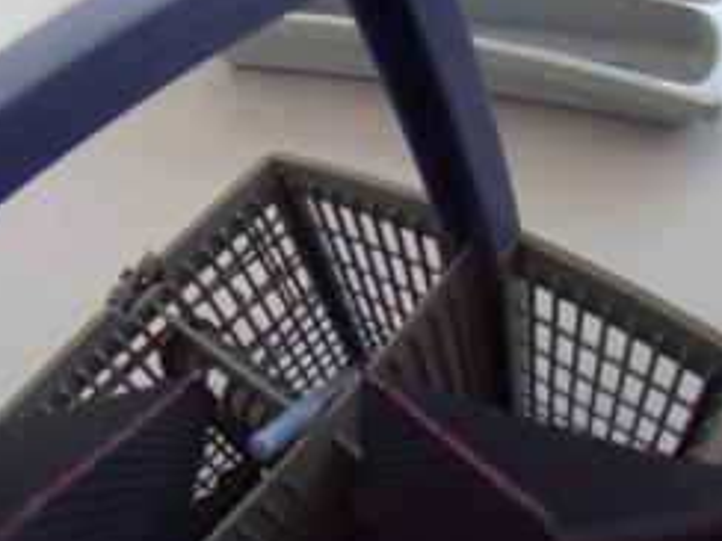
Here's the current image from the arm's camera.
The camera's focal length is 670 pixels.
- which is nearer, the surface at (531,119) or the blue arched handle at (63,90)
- The blue arched handle at (63,90) is closest.
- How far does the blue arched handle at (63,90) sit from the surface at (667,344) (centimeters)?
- Best guess: 13.7 cm.
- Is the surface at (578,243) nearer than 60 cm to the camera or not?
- Yes
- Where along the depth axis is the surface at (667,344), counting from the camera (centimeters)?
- Approximately 14.5 cm.
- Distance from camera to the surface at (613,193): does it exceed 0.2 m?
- Yes
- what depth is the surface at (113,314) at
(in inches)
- Depth: 7.2 in.
